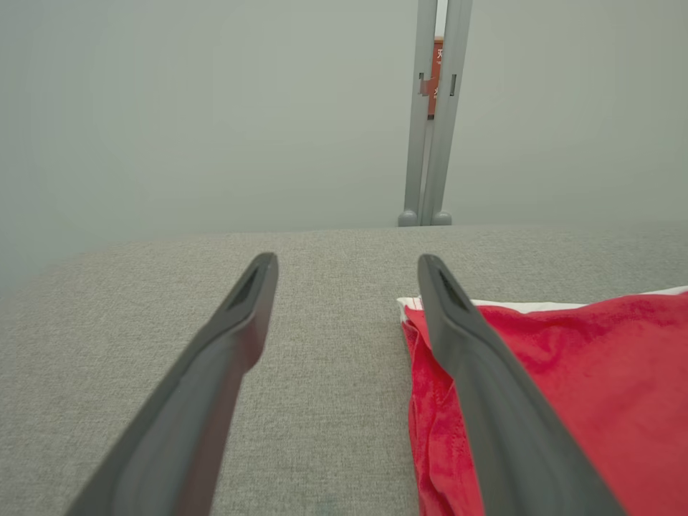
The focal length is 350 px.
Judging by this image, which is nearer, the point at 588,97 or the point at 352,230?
the point at 352,230

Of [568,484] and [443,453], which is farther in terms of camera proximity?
[443,453]

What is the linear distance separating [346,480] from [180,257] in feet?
0.90

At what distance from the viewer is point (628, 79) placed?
0.60 m

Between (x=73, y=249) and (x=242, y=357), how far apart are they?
858 millimetres

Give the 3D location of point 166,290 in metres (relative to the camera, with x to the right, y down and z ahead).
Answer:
(-0.158, 0.029, 0.308)

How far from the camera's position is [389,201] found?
72.2 centimetres

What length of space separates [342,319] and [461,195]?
53.7 cm

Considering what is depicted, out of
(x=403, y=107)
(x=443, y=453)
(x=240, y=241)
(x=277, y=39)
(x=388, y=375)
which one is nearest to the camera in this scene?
(x=443, y=453)

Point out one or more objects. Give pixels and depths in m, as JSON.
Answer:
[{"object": "grey post", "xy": [444, 117], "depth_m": 0.628}]

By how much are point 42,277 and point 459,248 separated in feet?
1.43

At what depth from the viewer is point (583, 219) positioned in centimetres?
75.3

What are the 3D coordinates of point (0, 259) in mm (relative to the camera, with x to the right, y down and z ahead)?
(-752, 3, 723)

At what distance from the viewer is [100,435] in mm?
196

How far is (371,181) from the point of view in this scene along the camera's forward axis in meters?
0.70

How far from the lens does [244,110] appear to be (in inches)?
23.90

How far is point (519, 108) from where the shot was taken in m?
0.62

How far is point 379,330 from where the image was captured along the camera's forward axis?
257 millimetres
